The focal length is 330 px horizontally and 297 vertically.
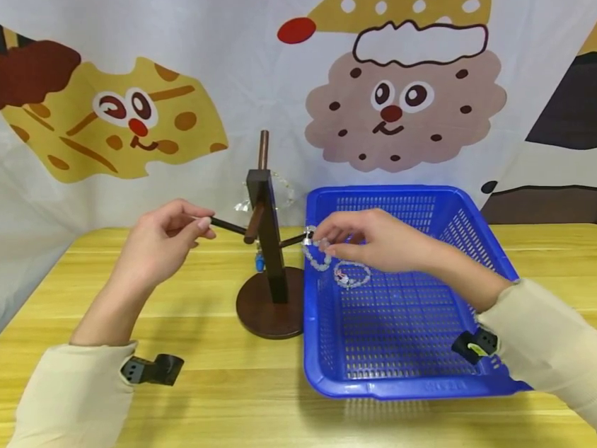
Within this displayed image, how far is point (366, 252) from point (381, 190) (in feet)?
0.88

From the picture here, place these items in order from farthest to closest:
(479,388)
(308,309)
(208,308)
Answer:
(208,308), (308,309), (479,388)

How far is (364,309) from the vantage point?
48.3 cm

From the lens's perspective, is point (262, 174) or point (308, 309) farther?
point (308, 309)

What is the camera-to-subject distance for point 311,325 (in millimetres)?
360

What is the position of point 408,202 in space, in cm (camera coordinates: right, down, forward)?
(19.0, -4.1, 55.4)

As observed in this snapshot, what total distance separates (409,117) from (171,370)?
43.2cm

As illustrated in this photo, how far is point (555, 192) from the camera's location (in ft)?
2.00

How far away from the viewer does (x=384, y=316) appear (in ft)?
1.55

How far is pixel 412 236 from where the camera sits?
0.29 meters

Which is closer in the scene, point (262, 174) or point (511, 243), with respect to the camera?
point (262, 174)

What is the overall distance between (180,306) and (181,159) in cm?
24.0

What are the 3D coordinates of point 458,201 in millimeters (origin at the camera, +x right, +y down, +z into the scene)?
(265, -40, 524)

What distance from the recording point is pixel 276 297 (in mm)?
471

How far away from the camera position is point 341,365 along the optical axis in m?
0.42

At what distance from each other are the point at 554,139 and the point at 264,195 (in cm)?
42.9

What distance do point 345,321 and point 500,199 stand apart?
17.60 inches

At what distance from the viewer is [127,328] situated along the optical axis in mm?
296

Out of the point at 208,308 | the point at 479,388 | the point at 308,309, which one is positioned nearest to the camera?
the point at 479,388

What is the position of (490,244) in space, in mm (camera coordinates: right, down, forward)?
(269, 31, 442)

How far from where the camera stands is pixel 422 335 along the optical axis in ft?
1.47

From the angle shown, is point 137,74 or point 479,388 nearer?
point 479,388

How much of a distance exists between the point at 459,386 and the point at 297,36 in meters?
0.42
